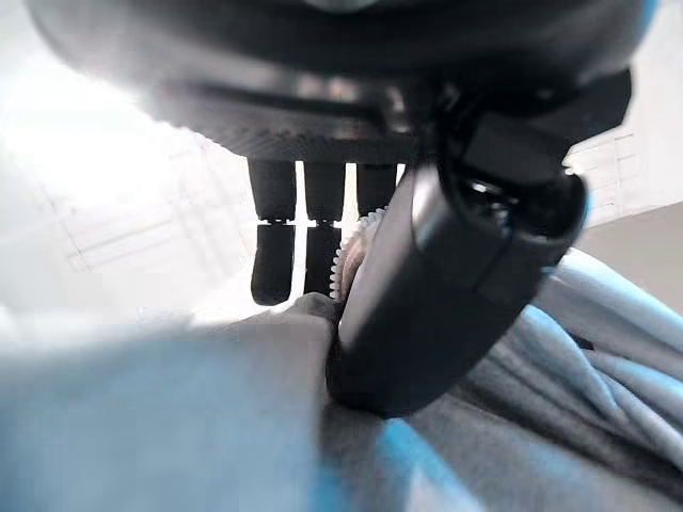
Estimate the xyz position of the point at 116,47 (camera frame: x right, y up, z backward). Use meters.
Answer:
(-0.038, 0.035, -0.051)

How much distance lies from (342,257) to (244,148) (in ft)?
0.154

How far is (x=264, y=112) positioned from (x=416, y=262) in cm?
4.2

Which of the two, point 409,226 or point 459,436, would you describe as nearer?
point 409,226

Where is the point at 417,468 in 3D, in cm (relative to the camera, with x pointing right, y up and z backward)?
(1.7, -5.6, -9.1)

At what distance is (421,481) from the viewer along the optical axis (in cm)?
8.8

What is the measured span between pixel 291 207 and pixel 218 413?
0.087 metres

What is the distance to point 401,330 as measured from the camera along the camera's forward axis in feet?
0.258

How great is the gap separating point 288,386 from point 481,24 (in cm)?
9.6

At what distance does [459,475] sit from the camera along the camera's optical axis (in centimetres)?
9.4

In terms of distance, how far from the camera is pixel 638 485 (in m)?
0.096

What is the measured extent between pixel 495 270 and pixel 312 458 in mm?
72

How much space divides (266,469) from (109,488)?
0.035 m

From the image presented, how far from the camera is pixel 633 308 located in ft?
0.400

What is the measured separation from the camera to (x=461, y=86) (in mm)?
52

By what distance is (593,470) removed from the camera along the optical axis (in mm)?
97

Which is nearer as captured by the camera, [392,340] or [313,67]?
[313,67]

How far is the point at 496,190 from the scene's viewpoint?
61 mm

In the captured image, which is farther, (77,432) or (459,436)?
(459,436)

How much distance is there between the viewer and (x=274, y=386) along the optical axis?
9.7 centimetres

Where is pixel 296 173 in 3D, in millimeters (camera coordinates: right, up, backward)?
(-25, 40, -135)
